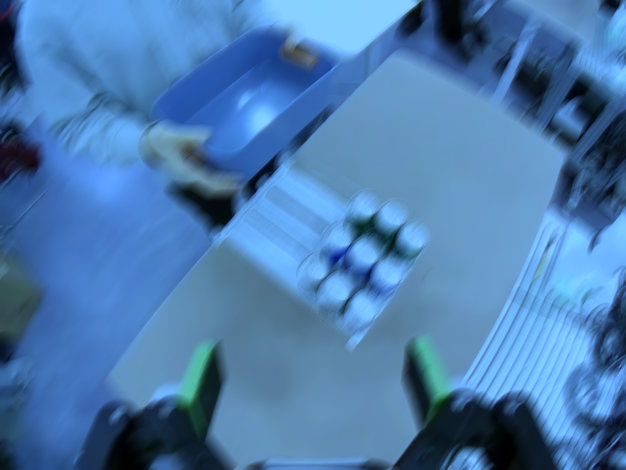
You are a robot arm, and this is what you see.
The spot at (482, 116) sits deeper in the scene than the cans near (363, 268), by 27.8 cm.
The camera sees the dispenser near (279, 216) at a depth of 76.4 cm.
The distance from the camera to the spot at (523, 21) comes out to 240.3 cm.
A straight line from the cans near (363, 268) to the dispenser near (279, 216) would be 26.3 cm long.
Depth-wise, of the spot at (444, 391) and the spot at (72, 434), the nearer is the spot at (444, 391).
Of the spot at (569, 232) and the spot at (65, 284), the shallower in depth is the spot at (569, 232).
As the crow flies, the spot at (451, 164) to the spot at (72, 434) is 210.3 cm.
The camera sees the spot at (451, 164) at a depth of 80.1 cm.
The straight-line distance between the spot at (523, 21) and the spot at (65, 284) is 412.6 cm.
